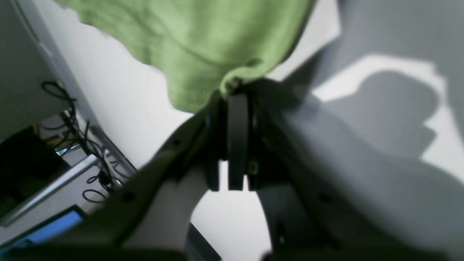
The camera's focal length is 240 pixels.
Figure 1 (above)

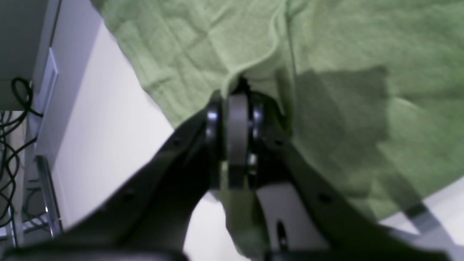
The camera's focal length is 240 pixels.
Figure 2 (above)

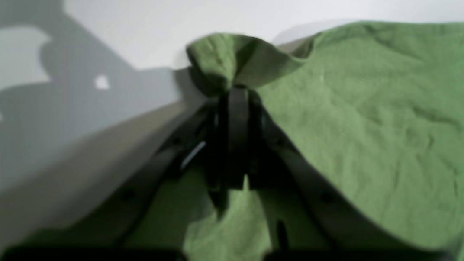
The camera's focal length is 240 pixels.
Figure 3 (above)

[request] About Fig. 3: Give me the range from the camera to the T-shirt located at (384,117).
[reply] Roughly 20.0 centimetres.
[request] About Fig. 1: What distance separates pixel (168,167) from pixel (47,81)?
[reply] Roughly 68.1 centimetres.
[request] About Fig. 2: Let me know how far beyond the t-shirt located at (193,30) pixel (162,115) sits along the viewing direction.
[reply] Roughly 3.1 centimetres.
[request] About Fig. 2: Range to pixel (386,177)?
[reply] Roughly 10.2 centimetres.
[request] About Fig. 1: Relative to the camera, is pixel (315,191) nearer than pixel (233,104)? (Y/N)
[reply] Y.
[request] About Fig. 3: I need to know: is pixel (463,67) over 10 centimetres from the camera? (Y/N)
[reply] Y.
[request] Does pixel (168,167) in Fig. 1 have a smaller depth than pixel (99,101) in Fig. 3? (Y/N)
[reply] Y.
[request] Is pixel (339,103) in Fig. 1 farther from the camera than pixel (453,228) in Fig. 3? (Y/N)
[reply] N.
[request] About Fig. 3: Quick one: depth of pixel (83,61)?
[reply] Roughly 10.9 centimetres.
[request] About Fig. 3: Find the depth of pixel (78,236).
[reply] Roughly 5.2 centimetres.
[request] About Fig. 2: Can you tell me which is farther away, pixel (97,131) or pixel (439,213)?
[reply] Pixel (97,131).
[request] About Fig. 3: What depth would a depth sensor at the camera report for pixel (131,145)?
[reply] Roughly 12.8 centimetres.
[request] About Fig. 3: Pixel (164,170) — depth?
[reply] Roughly 7.3 centimetres.
